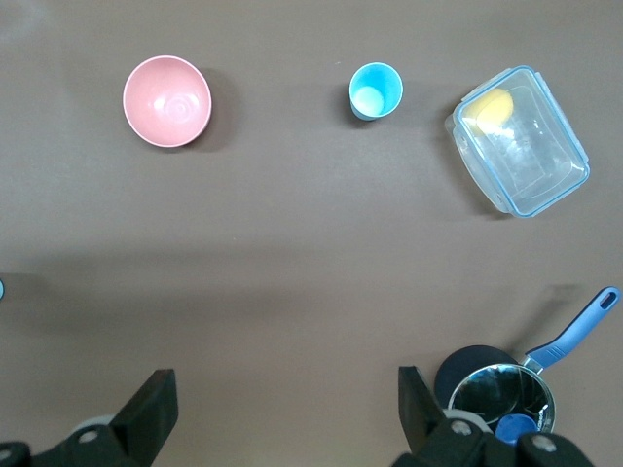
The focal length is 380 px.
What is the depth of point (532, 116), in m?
0.556
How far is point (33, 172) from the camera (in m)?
0.630
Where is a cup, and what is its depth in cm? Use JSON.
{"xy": [375, 89], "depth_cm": 60.4}
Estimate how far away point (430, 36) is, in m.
0.598
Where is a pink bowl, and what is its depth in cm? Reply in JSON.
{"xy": [167, 99], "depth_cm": 60.2}
